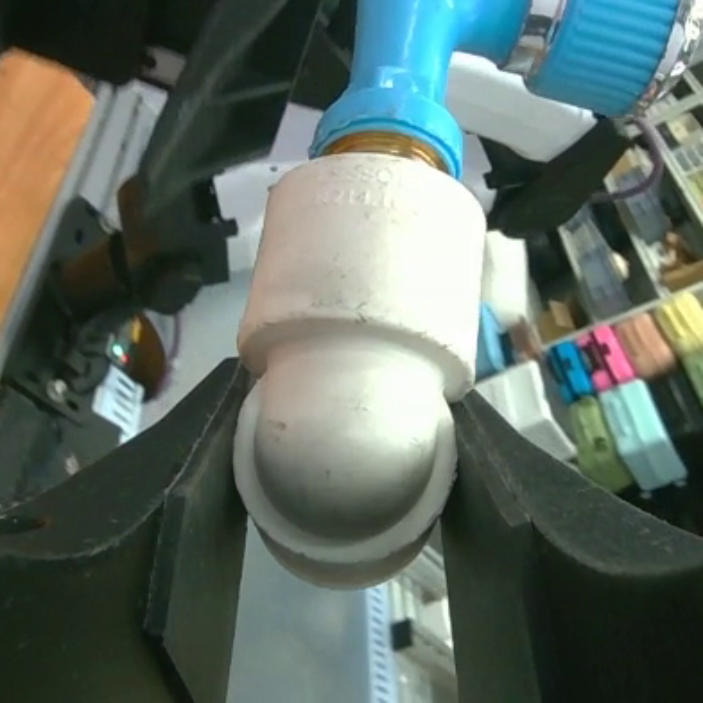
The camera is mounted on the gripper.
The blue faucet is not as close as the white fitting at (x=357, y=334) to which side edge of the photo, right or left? Left.
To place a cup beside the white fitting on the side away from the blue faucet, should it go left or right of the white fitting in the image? Left.
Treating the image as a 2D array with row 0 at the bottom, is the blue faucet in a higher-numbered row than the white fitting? Yes.
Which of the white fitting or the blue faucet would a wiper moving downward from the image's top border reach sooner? The blue faucet.
